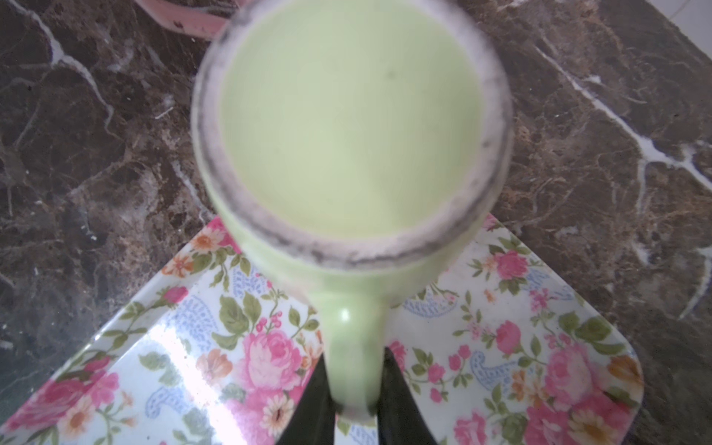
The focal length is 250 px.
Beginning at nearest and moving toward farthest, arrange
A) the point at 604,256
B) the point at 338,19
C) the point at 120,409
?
1. the point at 338,19
2. the point at 120,409
3. the point at 604,256

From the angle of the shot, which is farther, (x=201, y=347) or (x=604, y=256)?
(x=604, y=256)

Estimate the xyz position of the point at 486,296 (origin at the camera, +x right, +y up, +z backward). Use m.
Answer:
(0.074, -0.040, -0.141)

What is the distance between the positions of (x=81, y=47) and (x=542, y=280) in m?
0.317

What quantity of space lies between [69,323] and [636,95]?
379 millimetres

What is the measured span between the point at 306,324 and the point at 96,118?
0.178 m

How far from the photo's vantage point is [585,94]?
0.569ft

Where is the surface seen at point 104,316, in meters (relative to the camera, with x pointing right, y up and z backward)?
(-0.136, -0.049, -0.135)

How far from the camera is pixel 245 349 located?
0.130m

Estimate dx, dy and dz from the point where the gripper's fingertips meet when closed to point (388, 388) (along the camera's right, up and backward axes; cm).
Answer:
(0.9, 0.5, 2.2)

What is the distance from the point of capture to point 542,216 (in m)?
0.155

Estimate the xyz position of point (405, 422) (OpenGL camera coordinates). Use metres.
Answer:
(0.012, -0.046, -0.061)

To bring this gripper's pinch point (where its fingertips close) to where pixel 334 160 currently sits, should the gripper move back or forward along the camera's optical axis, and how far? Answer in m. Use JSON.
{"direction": "back", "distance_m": 0.050}

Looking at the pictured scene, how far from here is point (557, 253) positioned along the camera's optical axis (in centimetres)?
15.1

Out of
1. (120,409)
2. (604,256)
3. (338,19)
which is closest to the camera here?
(338,19)

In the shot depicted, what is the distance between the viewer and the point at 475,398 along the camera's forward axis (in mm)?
130

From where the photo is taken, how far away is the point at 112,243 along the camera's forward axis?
0.466ft

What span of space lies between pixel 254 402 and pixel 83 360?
0.268ft

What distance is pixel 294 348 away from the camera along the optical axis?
0.430ft

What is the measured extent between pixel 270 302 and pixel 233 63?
0.114 meters

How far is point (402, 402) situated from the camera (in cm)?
6.6

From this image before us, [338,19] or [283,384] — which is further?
[283,384]

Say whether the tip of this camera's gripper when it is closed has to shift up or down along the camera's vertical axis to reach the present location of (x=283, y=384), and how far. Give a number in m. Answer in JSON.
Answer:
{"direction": "down", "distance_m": 0.028}

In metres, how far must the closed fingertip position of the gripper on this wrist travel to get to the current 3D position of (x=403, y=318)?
0.049

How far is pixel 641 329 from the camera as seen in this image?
144 millimetres

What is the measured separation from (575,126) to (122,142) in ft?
0.966

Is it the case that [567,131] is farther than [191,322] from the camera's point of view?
Yes
